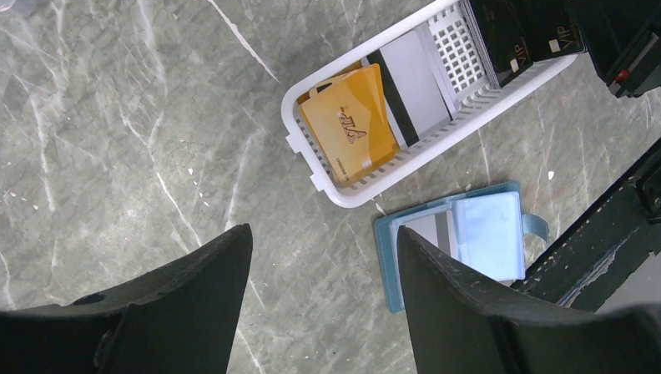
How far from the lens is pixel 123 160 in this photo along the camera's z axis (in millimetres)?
279

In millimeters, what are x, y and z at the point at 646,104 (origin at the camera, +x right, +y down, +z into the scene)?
(369, -96, 409)

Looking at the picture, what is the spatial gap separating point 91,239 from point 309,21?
0.804ft

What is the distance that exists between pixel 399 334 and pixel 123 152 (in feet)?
1.019

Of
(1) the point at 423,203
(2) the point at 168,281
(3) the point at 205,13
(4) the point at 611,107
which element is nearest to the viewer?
(2) the point at 168,281

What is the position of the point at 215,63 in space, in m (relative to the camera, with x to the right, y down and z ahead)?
(-0.090, -0.096, 0.284)

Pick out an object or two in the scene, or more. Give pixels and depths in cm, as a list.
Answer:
- yellow card [353, 126]: 29.2 cm
- holder [478, 240]: 36.2 cm

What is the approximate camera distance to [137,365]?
0.216ft

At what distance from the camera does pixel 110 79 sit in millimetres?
267

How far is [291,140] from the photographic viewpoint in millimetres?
283

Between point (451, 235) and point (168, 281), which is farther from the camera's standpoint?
point (451, 235)

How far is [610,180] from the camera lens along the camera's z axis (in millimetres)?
416

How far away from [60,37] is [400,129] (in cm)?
26.2

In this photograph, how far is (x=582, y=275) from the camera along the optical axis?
43.0cm

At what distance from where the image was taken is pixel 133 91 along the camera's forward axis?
27.2 cm

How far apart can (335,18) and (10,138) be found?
0.843 ft

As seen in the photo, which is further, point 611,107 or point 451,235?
point 611,107

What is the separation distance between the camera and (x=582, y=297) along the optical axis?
17.07 inches
